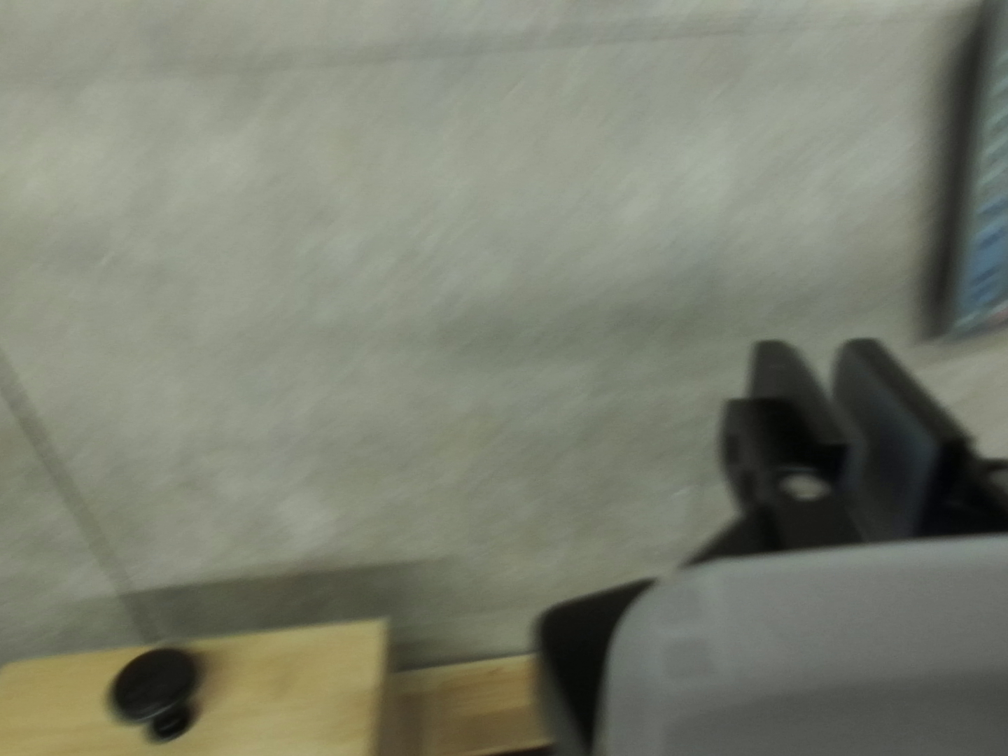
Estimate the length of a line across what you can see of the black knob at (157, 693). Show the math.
Physical size ~ 3.2 cm
Endpoints: (111, 686), (194, 699)
Apparent size = sqrt((194 - 111)**2 + (699 - 686)**2) = 84 px
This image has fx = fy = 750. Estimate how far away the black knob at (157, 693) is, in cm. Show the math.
Depth = focal length * physical size / apparent size = 750 * 3.2 / 84 = 28.6 cm
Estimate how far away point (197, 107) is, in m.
0.267
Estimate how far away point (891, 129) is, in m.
0.300
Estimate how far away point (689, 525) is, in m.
0.435
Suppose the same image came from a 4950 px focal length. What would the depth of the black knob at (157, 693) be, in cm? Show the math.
Depth = focal length * physical size / apparent size = 4950 * 3.2 / 84 = 188.6 cm
